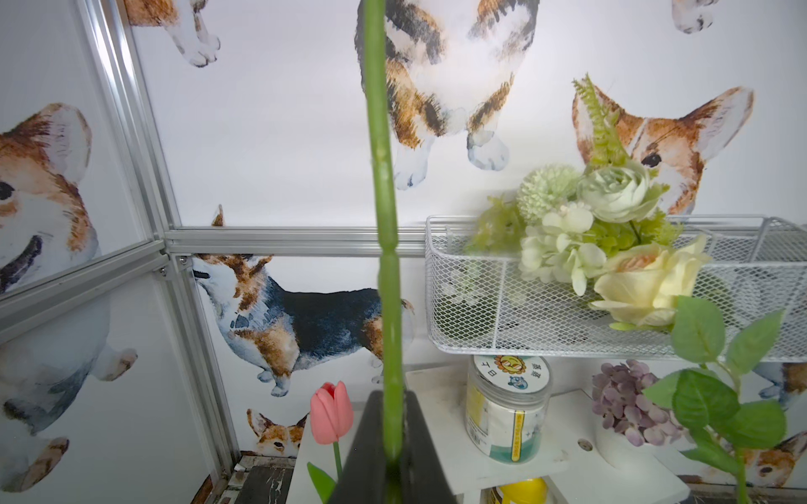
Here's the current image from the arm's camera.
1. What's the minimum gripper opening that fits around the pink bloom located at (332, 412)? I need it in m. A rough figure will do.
Approximately 0.04 m.
